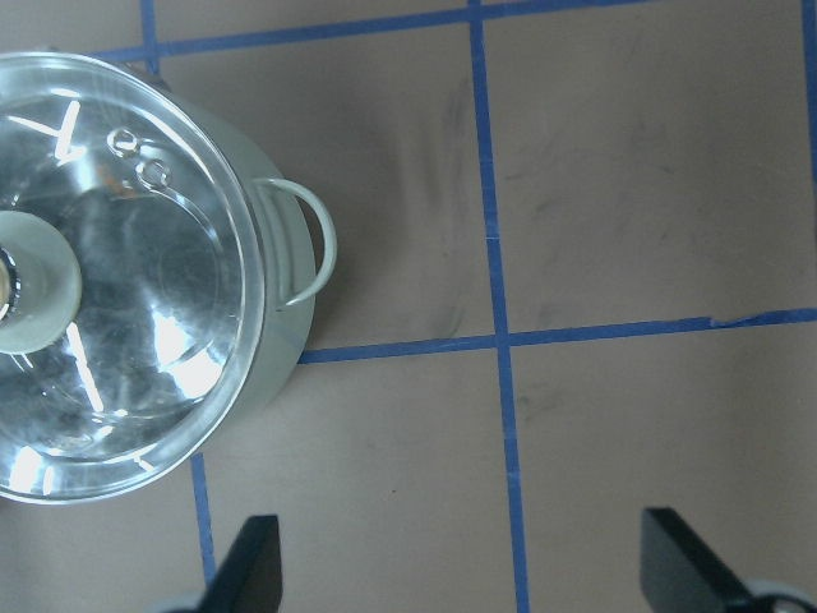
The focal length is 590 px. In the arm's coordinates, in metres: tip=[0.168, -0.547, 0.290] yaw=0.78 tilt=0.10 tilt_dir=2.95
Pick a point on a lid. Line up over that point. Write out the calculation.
Lid: at (129, 293)
Going straight down, the gripper lands at: (450, 379)
Offset right in the image ~ -0.188 m
Offset up in the image ~ 0.068 m
Image right, in the arm's axes = (cos(yaw), sin(yaw)) = (cos(0.78), sin(0.78)) = (0.711, 0.703)
Image up, in the arm's axes = (-sin(yaw), cos(yaw)) = (-0.703, 0.711)
Move = offset right * image right + offset up * image up = -0.188 * (0.711, 0.703) + 0.068 * (-0.703, 0.711) = (-0.181, -0.084) m
Goal = tip + move = (0.168, -0.547) + (-0.181, -0.084) = (-0.013, -0.631) m
Distance to move = sqrt((-0.181)**2 + (-0.084)**2) = 0.200 m
Lined up to begin with (within 0.02 m)? 0.200 >= 0.02, so no
